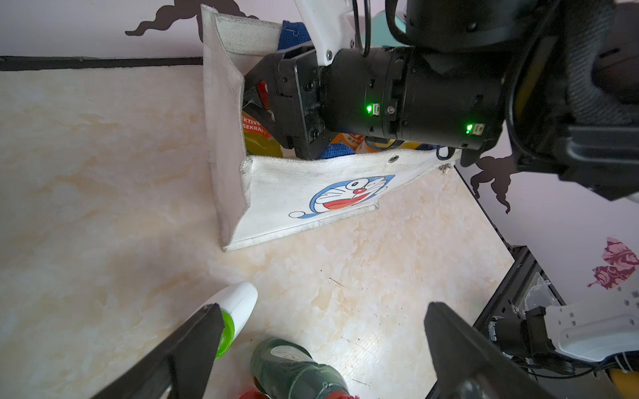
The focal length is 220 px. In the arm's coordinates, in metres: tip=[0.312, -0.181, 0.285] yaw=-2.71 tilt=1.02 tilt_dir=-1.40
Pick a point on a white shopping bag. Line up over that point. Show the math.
White shopping bag: pixel (278, 197)
Spot straight below the gripper: (249, 319)
Error right in the image ≈ -0.005 m (measured in the arm's xy plane; from this camera angle, the point appears right of the landing spot)
Error up in the image ≈ 0.101 m
Image right, in the arm's axes = (cos(yaw), sin(yaw)) = (cos(-2.71), sin(-2.71)) = (-0.908, -0.418)
Image up, in the arm's axes = (-sin(yaw), cos(yaw)) = (0.418, -0.908)
Move = error right × image right + error up × image up = -0.005 × (-0.908, -0.418) + 0.101 × (0.418, -0.908) = (0.047, -0.090) m
Goal = tip + move = (0.312, -0.181) + (0.047, -0.090) = (0.359, -0.271) m
Distance to move = √(0.047² + (-0.090)²) = 0.102 m
Lined up before moving (within 0.02 m)? 0.102 ≥ 0.02, so no
